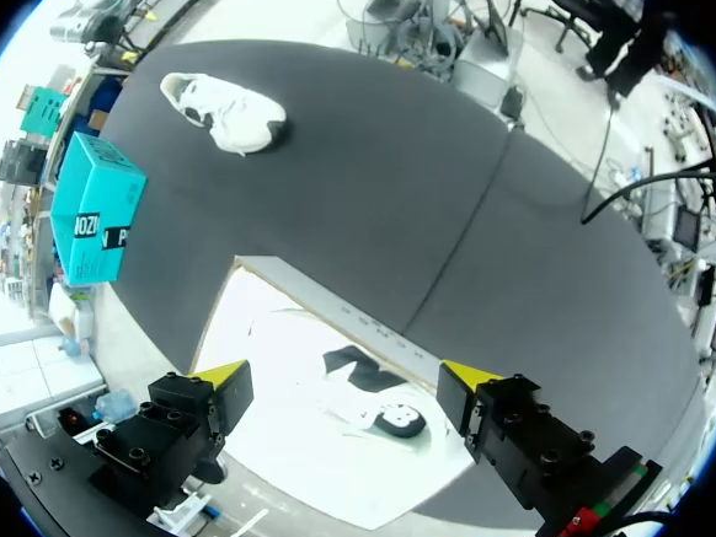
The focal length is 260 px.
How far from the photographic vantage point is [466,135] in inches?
12.57

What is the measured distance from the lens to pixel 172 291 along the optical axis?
41.1cm

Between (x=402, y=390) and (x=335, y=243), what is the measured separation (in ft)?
0.683

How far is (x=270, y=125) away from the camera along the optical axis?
31.0 cm

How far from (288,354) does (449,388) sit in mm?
207

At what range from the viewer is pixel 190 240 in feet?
1.309

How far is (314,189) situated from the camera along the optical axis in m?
0.357

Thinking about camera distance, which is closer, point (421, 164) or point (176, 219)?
point (421, 164)

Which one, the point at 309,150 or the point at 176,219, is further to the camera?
the point at 176,219

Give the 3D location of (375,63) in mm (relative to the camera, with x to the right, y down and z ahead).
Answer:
(34, -345, 336)

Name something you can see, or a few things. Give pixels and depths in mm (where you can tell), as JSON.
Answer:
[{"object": "table shoe", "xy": [225, 111], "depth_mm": 298}, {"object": "teal box", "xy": [97, 211]}, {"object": "boxed shoe", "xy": [370, 402], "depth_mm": 249}]

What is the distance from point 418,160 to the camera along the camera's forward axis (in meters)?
0.332

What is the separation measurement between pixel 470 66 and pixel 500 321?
3.208ft

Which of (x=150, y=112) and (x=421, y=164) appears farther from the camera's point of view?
(x=150, y=112)

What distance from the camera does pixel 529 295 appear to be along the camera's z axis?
310mm

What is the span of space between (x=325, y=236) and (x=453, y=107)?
0.279 metres

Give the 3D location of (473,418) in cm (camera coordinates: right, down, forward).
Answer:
(4.0, 5.2, 7.3)

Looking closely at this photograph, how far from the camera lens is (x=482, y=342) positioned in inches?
12.70
